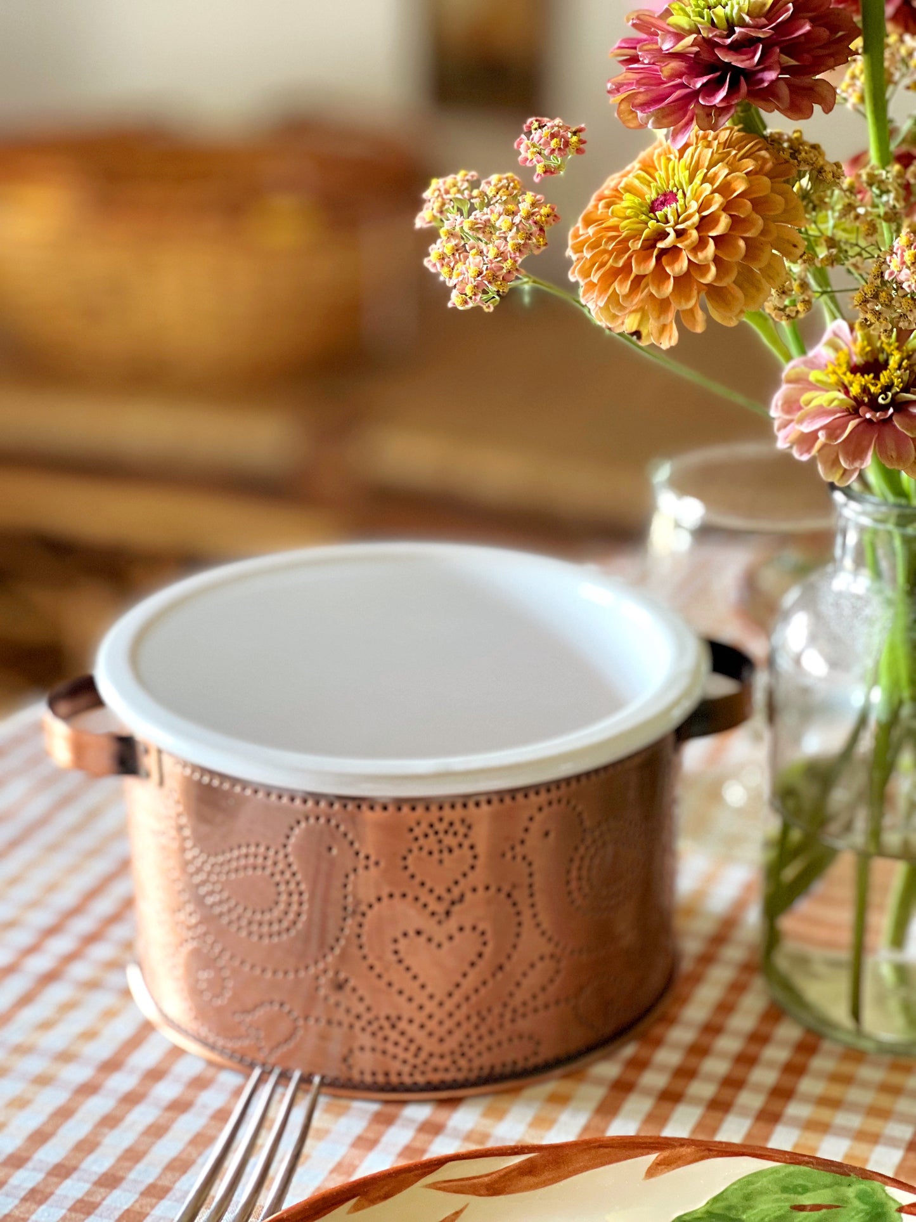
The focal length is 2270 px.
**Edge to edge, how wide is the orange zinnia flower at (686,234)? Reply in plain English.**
Somewhere near 6.7cm.

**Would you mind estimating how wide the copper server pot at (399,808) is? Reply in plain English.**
Probably around 20.0cm.

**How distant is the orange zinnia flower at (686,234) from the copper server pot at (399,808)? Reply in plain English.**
Roughly 19.6cm in a straight line.

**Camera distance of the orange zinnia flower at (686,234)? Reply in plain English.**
It's roughly 60.8cm from the lens.

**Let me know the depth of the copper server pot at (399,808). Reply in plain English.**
It's about 68.9cm away.

